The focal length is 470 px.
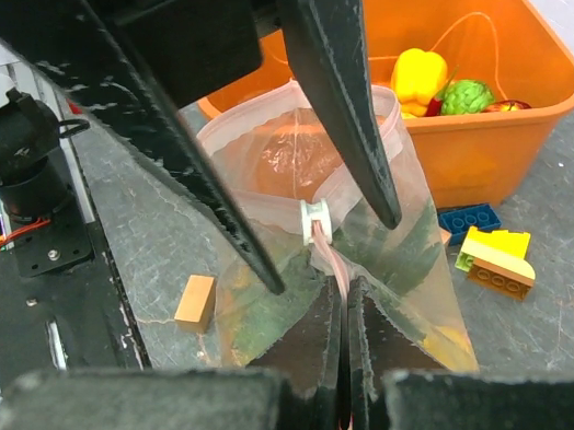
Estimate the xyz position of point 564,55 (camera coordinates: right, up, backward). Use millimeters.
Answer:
(287, 166, -459)

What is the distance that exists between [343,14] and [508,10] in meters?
0.538

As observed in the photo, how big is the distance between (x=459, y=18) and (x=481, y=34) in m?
0.036

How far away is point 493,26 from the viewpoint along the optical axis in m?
0.581

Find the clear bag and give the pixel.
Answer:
(263, 153)

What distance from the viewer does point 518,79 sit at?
549 mm

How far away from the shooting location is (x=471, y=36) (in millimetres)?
610

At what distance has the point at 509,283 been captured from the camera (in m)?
0.462

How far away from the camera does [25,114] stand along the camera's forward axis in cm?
47.4

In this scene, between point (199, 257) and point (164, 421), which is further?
point (199, 257)

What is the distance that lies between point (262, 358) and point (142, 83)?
0.072 m

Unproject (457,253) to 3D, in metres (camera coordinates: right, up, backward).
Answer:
(0.189, -0.043, -0.503)

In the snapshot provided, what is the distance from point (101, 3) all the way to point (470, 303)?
0.447m

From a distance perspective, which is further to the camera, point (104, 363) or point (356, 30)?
point (104, 363)

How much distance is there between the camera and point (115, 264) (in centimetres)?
53.0

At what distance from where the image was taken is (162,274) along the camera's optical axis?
0.515m

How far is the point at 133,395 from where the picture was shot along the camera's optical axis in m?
0.034

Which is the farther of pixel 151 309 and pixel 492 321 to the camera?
pixel 151 309
